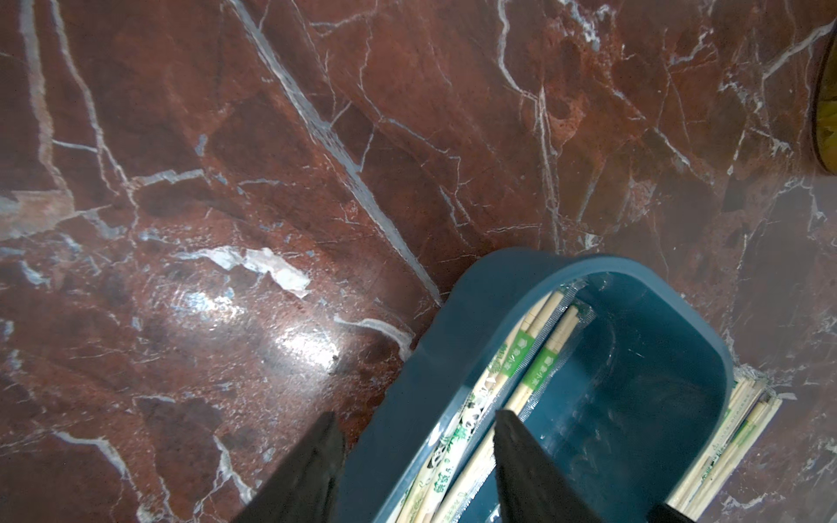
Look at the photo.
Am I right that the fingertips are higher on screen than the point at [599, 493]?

Yes

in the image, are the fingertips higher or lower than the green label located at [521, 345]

Lower

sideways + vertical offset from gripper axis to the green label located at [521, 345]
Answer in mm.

Right by 61 mm, then down by 31 mm

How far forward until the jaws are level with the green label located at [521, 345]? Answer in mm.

~69 mm

